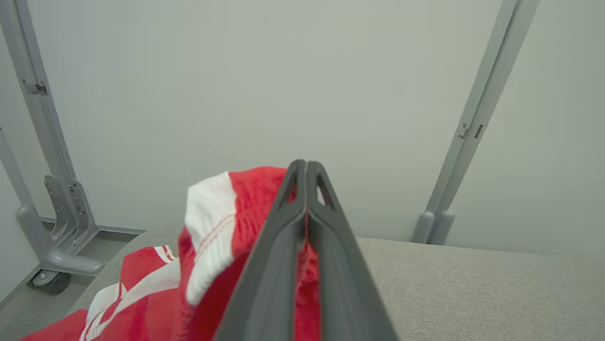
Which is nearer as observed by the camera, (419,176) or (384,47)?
(384,47)

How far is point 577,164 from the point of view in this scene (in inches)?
23.51

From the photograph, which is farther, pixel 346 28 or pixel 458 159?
pixel 458 159

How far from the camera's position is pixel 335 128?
1.793 feet

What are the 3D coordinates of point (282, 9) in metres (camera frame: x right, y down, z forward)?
(-0.031, -0.257, 0.419)

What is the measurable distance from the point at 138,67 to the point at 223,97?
0.507 ft

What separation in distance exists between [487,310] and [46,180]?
846mm

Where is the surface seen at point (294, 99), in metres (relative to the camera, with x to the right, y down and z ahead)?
(-0.015, -0.133, 0.506)

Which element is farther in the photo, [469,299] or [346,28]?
[346,28]

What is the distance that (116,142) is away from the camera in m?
0.546

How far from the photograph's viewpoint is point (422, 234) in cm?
68.9

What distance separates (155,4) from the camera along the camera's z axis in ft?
1.323

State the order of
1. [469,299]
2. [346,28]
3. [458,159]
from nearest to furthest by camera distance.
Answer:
[469,299] < [346,28] < [458,159]

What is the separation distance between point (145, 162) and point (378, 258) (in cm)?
49.5

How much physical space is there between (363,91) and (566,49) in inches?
14.91

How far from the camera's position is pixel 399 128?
54.8 centimetres

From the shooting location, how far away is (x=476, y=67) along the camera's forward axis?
48.7 cm

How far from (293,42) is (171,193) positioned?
42.3cm

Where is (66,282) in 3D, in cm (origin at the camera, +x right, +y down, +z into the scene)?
(-55.3, 26.4, 61.8)

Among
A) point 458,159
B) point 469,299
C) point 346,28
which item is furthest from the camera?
point 458,159

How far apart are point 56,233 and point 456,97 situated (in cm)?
94.8

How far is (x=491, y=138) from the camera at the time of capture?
56.2cm

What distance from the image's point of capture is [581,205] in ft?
2.147
